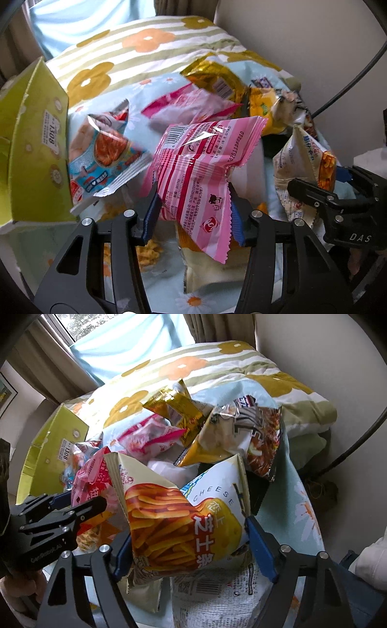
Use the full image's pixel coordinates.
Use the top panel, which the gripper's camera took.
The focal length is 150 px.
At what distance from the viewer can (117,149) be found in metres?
0.120

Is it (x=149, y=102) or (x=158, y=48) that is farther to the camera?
(x=158, y=48)

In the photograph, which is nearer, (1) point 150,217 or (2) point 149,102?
(1) point 150,217

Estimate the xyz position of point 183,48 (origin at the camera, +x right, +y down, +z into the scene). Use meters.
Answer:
(-0.047, -0.482, 0.597)

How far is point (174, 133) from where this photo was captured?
0.366ft

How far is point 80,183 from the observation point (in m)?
0.112

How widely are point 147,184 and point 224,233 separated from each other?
69 millimetres

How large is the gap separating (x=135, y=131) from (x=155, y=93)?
0.080m

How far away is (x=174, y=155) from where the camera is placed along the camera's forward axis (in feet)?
0.318

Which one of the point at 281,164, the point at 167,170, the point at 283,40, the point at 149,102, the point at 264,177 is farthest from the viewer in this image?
the point at 283,40

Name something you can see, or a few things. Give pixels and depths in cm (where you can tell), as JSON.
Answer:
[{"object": "pink striped snack pack", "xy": [201, 169], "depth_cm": 8.9}, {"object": "gold pack", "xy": [215, 79], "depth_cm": 20.3}, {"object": "blue snack pack", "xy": [104, 155], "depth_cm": 11.8}, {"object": "waffle pack", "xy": [145, 251], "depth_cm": 12.3}, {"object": "pink-white pack", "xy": [189, 106], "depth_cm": 18.4}, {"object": "yellow-green cardboard box", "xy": [31, 149]}]

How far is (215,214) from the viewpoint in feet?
0.274

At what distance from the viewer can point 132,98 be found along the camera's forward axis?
0.763ft

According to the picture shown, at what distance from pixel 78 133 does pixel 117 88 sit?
1.464 ft

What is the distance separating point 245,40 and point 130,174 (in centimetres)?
103.4

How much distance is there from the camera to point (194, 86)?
0.211 metres

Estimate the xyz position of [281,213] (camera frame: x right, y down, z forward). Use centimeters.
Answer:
(12.4, 9.2, 16.9)

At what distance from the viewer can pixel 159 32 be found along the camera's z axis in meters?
0.650
